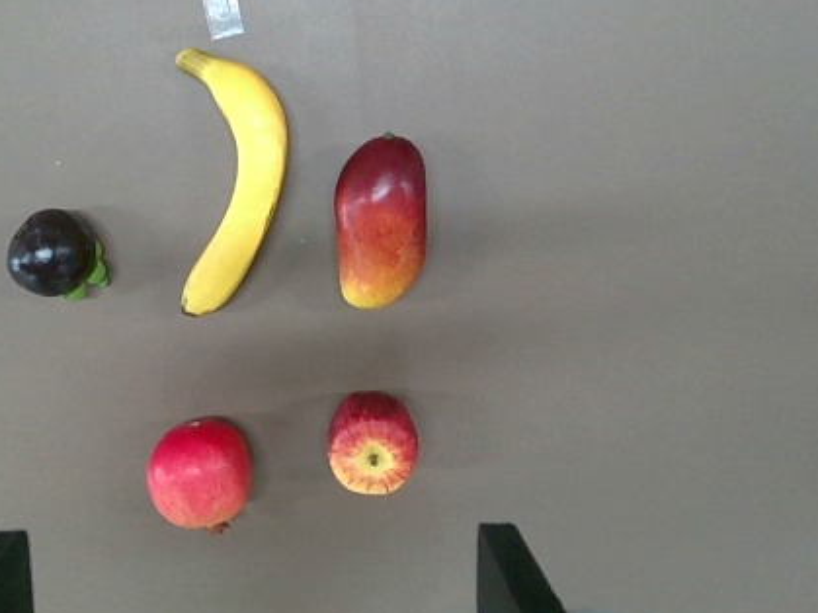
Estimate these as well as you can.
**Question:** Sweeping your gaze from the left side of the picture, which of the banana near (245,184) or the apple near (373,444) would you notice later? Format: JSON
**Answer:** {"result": "the apple"}

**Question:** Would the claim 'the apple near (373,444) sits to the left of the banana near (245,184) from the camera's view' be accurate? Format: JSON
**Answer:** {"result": "no"}

